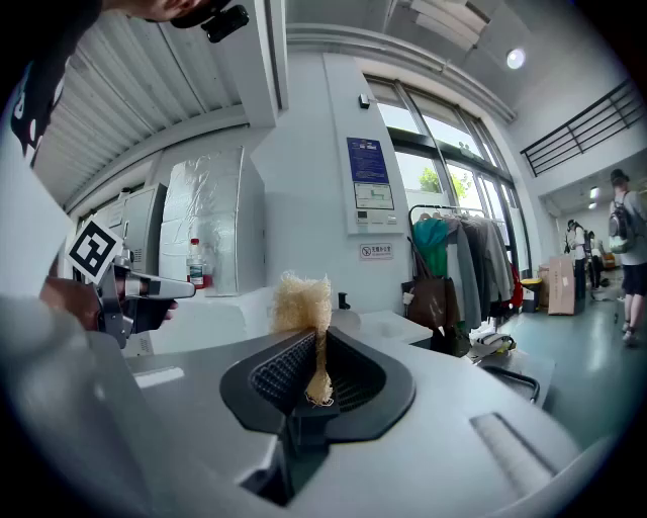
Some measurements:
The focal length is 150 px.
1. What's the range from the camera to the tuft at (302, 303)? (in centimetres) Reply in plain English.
Relative to the camera, the tuft at (302, 303) sits at a depth of 11.6 centimeters.
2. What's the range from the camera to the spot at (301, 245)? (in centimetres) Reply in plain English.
Relative to the camera, the spot at (301, 245) sits at a depth of 99.1 centimeters.
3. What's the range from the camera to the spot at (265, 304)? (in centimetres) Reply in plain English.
Relative to the camera, the spot at (265, 304) sits at a depth of 66.3 centimeters.
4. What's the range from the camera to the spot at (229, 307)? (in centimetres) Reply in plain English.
Relative to the camera, the spot at (229, 307) sits at a depth of 42.7 centimeters.
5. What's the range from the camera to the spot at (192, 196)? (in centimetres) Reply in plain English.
Relative to the camera, the spot at (192, 196) sits at a depth of 53.9 centimeters.
